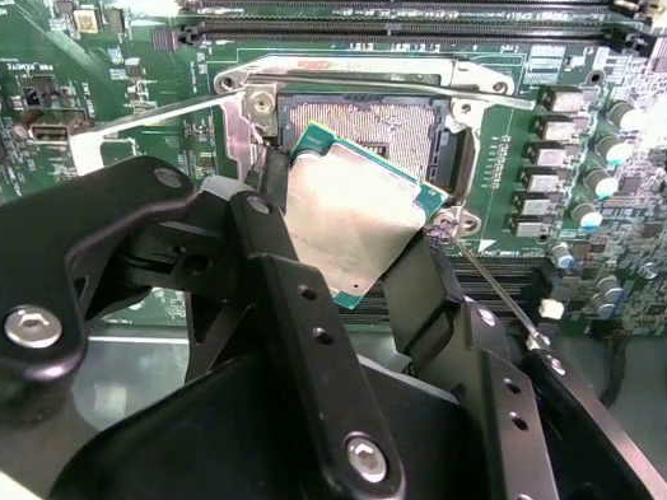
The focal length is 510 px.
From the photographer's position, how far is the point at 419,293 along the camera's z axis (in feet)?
0.455

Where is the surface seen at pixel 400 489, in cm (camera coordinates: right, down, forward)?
(0.8, 2.9, 6.2)

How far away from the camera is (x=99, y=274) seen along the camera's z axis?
89 mm

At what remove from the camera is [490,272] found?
220 millimetres

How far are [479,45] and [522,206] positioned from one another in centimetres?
6.4

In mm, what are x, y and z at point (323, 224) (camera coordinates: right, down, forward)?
(-3, -8, 148)

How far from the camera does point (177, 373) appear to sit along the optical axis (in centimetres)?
22.3

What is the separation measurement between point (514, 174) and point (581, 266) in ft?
0.188

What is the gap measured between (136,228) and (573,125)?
151mm

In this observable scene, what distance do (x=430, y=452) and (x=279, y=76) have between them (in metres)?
0.128

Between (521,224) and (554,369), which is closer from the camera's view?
(554,369)

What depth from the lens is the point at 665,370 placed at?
0.768 feet

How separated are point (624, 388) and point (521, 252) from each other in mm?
77

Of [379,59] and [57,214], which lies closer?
[57,214]

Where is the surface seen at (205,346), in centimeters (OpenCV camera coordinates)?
(-2.6, 1.9, 10.0)

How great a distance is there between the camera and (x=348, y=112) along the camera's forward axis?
176 millimetres

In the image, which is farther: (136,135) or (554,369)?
(136,135)

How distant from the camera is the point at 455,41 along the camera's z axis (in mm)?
164

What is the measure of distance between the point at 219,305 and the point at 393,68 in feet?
0.345

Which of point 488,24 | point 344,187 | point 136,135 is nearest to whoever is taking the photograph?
point 344,187

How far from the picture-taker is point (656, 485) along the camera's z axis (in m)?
0.091

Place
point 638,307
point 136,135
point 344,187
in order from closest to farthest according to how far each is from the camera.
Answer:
point 344,187, point 136,135, point 638,307

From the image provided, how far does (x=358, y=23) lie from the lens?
0.524 feet
